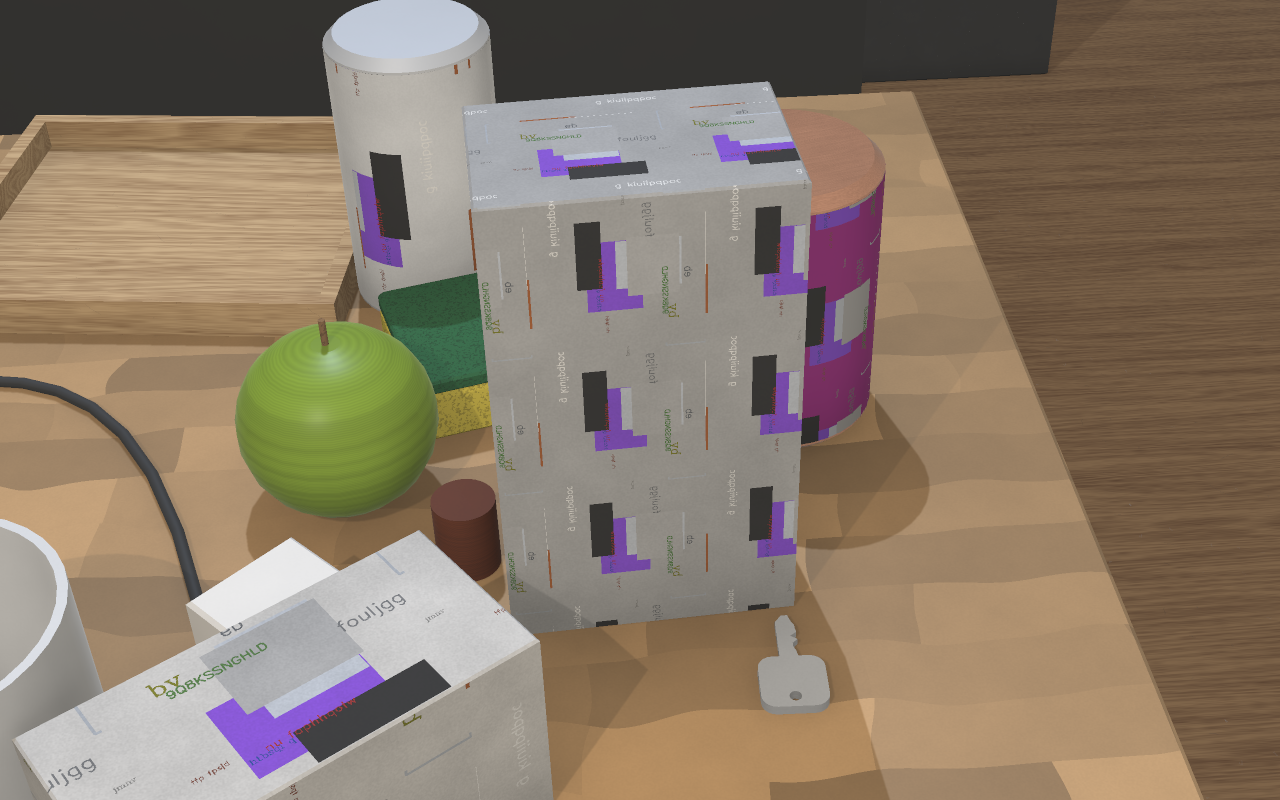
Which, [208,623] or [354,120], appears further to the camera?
[354,120]

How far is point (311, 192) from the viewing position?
800 mm

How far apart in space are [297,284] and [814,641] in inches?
11.91

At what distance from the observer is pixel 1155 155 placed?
270.5 cm

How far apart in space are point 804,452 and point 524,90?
0.512m

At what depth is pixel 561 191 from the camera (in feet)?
1.546

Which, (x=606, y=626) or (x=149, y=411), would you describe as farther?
(x=149, y=411)

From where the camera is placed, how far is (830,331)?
23.92 inches

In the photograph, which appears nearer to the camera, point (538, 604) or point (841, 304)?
point (538, 604)

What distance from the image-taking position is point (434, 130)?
2.159 feet

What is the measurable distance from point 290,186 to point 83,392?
0.169 metres

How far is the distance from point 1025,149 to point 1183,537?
0.944 m

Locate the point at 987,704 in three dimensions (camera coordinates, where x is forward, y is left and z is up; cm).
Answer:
(53.5, -11.1, -9.7)

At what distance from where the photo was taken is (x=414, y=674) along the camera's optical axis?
17.97 inches

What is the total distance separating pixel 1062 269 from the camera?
96.23 inches

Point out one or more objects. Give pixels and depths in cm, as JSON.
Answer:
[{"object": "key", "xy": [792, 676], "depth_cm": 54.2}, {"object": "cap", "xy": [467, 526], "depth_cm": 57.1}]

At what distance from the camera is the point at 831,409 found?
24.82 inches

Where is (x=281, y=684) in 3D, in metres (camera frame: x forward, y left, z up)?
(0.455, 0.097, -0.077)
